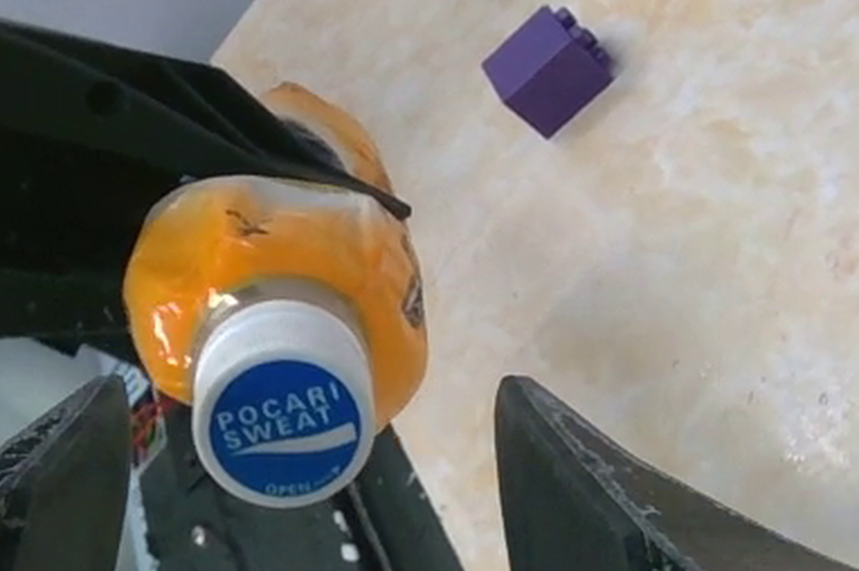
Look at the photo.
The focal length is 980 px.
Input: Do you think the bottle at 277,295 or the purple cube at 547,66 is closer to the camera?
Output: the bottle
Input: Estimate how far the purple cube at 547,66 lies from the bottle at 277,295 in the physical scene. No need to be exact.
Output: 26cm
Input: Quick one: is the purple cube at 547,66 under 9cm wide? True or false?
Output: true
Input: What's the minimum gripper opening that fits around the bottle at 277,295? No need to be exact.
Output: 6cm
